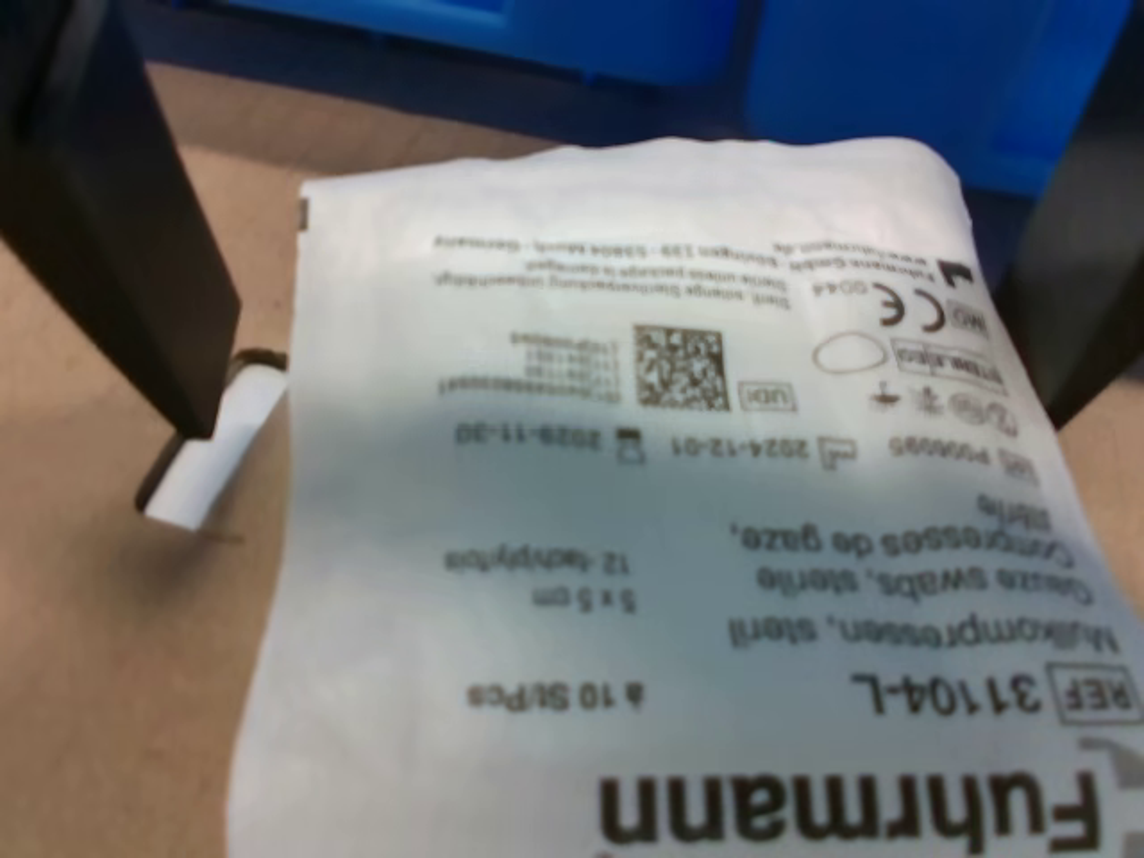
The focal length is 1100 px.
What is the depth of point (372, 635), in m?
0.083
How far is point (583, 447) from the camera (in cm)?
9.3
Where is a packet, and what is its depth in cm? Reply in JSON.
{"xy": [681, 537], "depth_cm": 9.0}
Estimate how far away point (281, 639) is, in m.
0.084
